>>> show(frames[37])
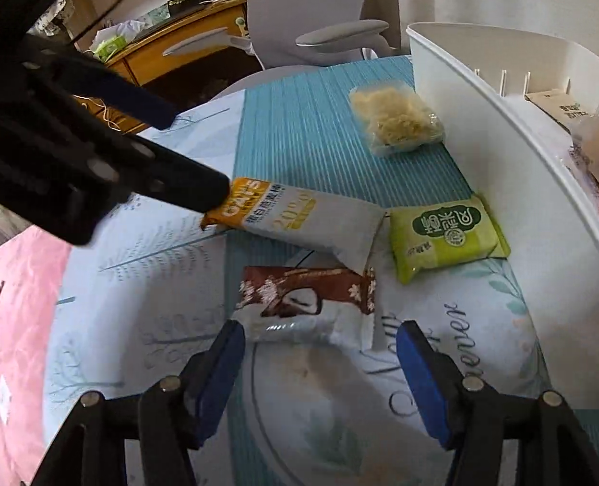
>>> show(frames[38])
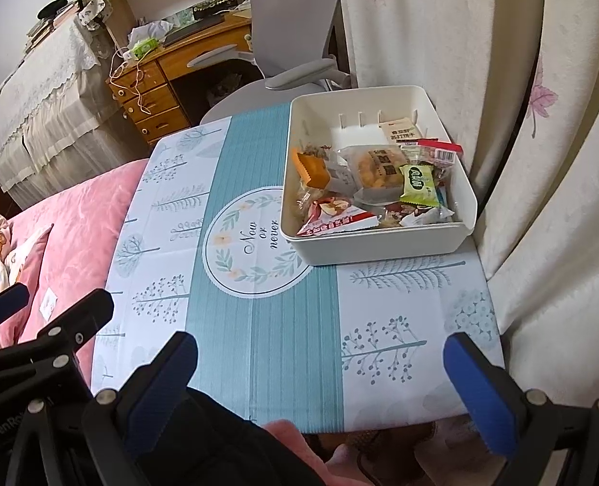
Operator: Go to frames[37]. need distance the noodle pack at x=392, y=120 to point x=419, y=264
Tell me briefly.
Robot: 4.9 in
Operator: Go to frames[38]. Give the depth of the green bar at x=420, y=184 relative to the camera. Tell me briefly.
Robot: Maybe 14.2 in.
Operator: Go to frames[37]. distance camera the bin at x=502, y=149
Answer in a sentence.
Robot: I'd say 5.0 in.
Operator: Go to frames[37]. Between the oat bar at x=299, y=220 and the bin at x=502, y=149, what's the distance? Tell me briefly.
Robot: roughly 5.2 in
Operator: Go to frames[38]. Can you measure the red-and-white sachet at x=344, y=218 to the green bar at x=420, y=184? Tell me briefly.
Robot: Close to 4.6 in.
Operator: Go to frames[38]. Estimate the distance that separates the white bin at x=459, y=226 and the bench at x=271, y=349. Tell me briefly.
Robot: About 11.5 in.
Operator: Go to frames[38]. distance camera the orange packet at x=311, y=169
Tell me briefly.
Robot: Roughly 13.6 in from the viewpoint.
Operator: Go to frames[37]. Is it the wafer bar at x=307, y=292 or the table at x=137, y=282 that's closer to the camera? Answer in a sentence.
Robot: The wafer bar is closer to the camera.
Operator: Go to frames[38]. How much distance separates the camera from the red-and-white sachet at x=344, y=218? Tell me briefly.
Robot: About 13.6 in.
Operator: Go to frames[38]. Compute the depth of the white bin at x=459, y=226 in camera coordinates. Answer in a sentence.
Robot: I'd estimate 12.8 in.
